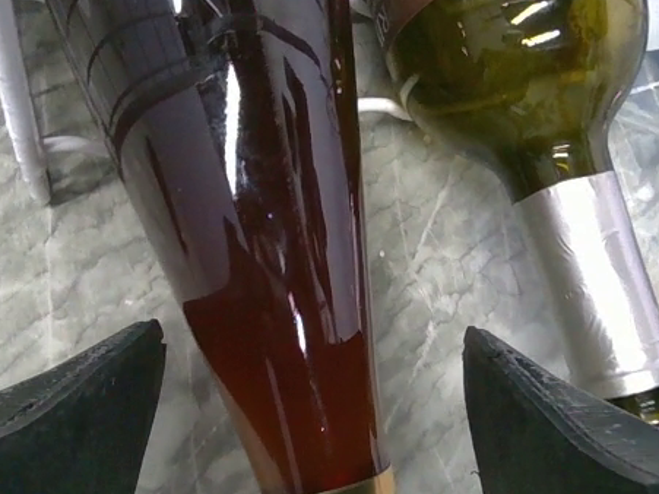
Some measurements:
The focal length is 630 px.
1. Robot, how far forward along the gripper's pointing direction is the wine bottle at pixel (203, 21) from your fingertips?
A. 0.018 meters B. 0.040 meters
B
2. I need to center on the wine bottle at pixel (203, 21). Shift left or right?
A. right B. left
B
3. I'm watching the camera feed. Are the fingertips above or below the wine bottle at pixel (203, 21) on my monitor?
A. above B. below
B
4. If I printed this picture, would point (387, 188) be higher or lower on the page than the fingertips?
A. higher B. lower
A
